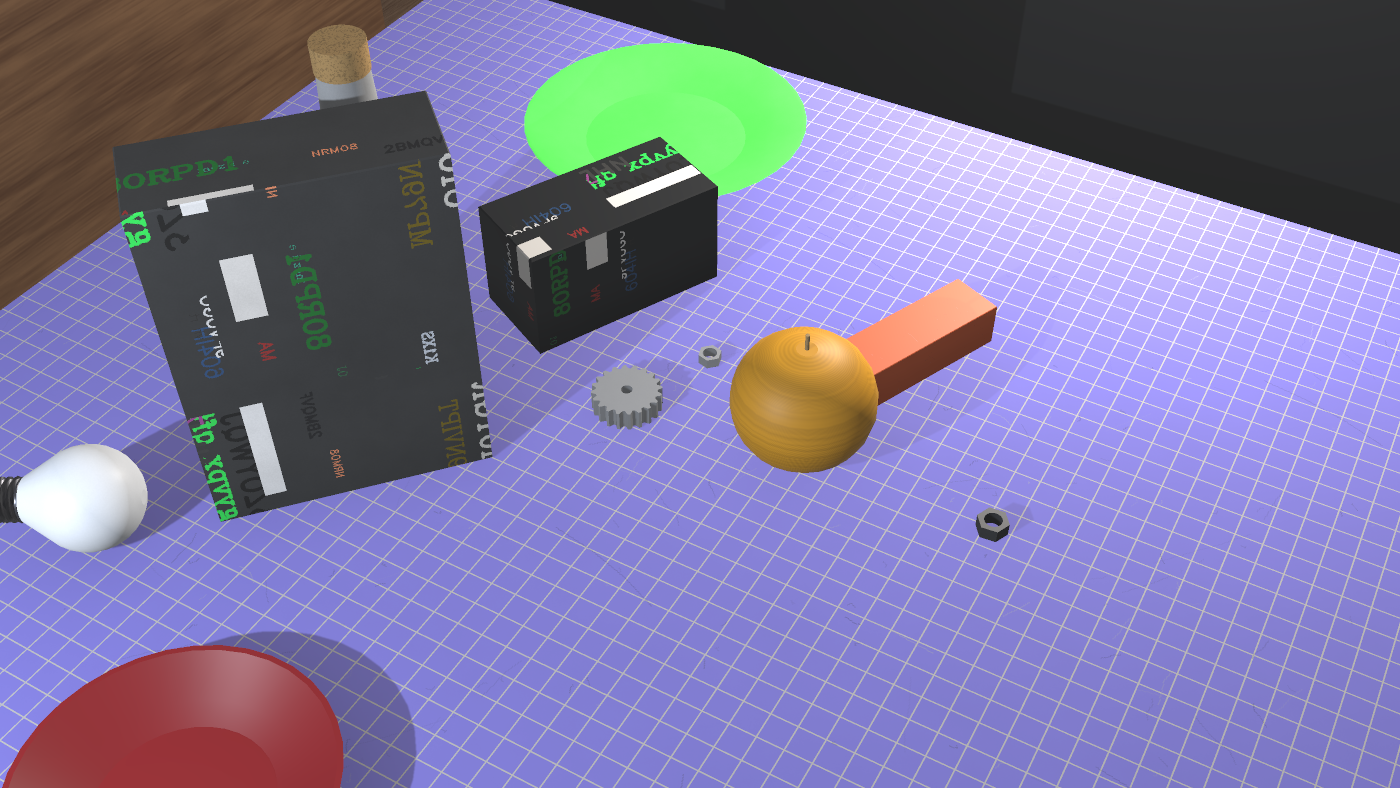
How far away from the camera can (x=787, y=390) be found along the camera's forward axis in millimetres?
829

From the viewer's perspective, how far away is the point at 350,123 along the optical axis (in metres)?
0.760

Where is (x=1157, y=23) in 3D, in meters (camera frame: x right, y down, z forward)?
(0.341, -0.276, 1.142)

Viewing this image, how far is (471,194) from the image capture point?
3.522 ft

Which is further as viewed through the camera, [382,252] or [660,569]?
[660,569]

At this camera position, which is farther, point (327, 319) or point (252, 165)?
point (327, 319)

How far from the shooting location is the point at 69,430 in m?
0.906

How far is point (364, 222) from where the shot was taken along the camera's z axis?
752 millimetres

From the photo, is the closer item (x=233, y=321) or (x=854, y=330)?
(x=233, y=321)

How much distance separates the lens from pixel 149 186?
723mm

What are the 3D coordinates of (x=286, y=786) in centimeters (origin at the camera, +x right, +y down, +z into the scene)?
(-19.6, 18.6, 72.6)

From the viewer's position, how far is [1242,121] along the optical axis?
45.51 inches

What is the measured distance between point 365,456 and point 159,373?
0.576 ft

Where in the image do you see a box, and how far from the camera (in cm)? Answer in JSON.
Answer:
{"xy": [600, 242], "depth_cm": 92.6}

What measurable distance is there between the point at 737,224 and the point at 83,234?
0.509 metres

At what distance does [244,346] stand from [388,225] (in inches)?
3.92

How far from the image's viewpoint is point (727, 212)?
3.471ft

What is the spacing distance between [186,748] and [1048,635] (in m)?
0.437
